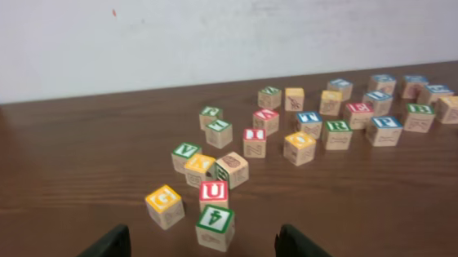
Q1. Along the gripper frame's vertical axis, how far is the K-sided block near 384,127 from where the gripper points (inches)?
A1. down 2.3

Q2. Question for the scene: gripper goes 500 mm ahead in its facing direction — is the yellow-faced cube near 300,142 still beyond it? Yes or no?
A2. No.

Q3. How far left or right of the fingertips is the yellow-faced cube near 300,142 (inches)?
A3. right 5.0

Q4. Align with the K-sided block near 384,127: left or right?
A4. right

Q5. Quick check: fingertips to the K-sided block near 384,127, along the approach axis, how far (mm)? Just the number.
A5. 253

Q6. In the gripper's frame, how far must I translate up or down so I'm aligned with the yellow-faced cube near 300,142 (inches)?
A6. down 2.9

